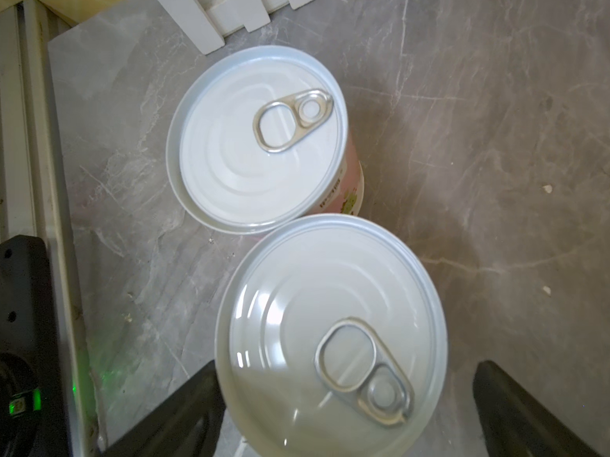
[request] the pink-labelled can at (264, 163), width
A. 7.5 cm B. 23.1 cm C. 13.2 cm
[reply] A.
